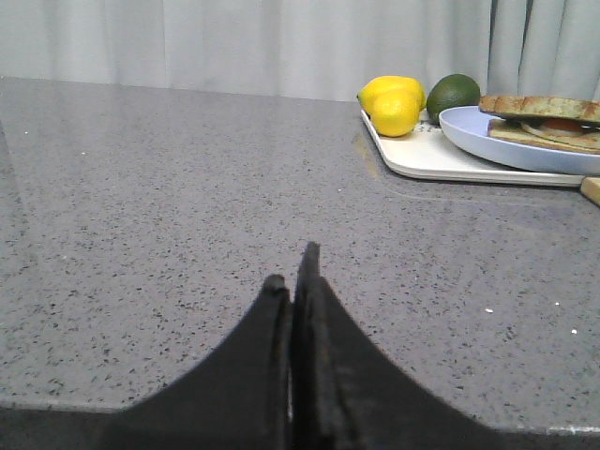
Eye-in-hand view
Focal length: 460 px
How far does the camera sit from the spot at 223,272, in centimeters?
27.9
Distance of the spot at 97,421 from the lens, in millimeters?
185
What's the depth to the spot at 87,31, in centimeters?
72.0
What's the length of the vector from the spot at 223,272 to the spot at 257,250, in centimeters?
3.4
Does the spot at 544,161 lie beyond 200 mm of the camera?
Yes
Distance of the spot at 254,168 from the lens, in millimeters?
447
